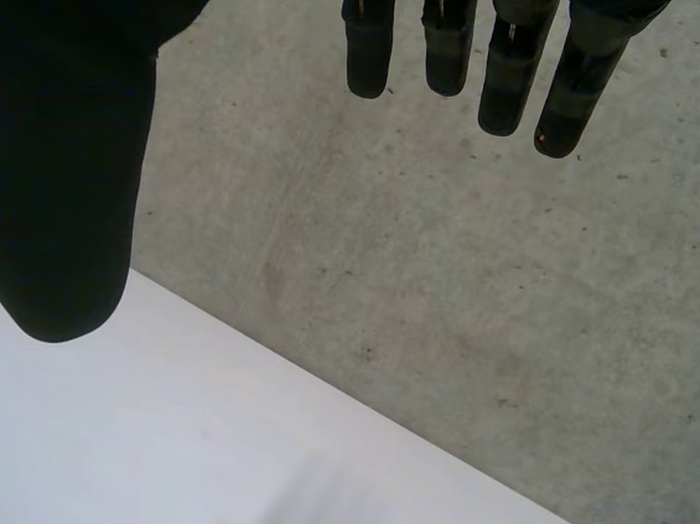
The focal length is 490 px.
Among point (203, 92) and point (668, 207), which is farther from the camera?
point (203, 92)

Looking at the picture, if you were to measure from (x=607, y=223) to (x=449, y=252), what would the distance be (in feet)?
0.670

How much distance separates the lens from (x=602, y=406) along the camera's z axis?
64.7 centimetres

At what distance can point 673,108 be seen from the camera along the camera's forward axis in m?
0.590

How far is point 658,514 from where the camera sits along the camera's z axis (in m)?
0.643

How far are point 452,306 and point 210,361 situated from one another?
1.116ft

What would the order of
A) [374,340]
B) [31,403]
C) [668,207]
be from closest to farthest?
[31,403] < [668,207] < [374,340]

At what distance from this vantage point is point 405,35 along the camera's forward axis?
0.665 m

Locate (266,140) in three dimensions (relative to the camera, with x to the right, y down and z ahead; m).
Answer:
(-0.125, -0.182, 0.734)

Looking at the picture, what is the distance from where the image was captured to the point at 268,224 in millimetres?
748

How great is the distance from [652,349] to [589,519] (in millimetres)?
254

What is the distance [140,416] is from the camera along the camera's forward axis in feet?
1.598

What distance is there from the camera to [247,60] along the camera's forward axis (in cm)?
73.0

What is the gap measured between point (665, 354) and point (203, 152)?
0.712m

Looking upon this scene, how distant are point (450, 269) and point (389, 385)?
19.6 centimetres

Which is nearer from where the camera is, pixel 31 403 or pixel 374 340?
pixel 31 403

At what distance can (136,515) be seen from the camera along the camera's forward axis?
0.377m

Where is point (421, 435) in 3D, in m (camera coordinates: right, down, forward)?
(0.106, 0.256, 0.717)

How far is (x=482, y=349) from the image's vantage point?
68.2 cm

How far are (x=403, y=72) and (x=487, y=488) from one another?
57.9 cm

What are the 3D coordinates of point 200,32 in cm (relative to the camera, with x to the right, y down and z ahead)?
(-23.0, -35.2, 74.6)

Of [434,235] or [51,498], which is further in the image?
[434,235]

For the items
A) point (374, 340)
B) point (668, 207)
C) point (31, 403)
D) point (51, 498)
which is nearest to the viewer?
point (51, 498)
